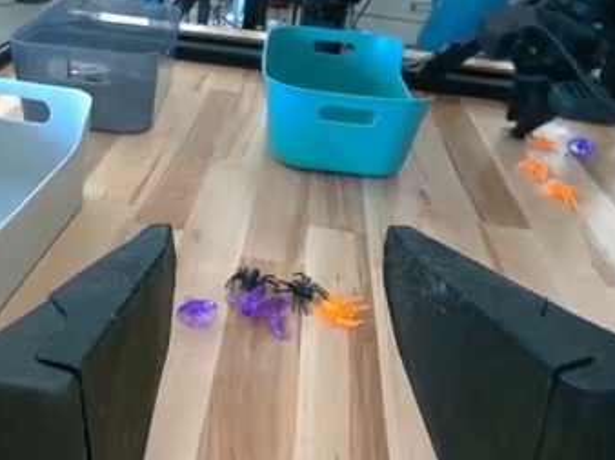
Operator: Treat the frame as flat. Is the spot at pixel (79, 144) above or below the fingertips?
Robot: above
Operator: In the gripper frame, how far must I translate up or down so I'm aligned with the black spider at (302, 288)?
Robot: down by 15.1 centimetres
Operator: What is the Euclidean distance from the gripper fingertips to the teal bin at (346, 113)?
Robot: 39.1 centimetres
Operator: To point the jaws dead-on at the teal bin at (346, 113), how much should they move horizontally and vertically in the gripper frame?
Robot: right by 8.3 centimetres / down by 7.9 centimetres
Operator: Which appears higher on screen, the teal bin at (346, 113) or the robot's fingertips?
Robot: the teal bin at (346, 113)
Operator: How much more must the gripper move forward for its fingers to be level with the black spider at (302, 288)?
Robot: 22.5 centimetres
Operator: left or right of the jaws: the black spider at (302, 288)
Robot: right
